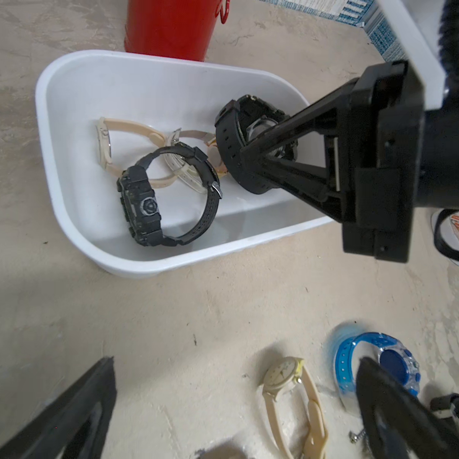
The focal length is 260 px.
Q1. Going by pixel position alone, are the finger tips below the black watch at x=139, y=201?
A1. Yes.

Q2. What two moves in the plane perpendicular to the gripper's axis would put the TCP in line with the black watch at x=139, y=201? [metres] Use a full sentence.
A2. To center the black watch at x=139, y=201 on the tool axis, the gripper moves 0.066 metres to the left and 0.021 metres up.

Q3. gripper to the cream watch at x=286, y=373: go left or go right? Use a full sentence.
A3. In this image, the cream watch at x=286, y=373 sits on the gripper's right.

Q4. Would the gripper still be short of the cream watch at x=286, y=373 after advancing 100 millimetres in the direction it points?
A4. No.

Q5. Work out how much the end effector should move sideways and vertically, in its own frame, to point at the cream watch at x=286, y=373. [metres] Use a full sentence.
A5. To line the gripper up with the cream watch at x=286, y=373 in its own frame, it should move 0.037 metres to the right and 0.095 metres down.

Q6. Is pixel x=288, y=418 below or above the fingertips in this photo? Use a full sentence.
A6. In the photo, pixel x=288, y=418 is below the fingertips.

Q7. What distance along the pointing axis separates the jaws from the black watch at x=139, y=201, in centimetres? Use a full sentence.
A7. Measured along the approach axis, the fingertips are short of the black watch at x=139, y=201 by 9.9 centimetres.

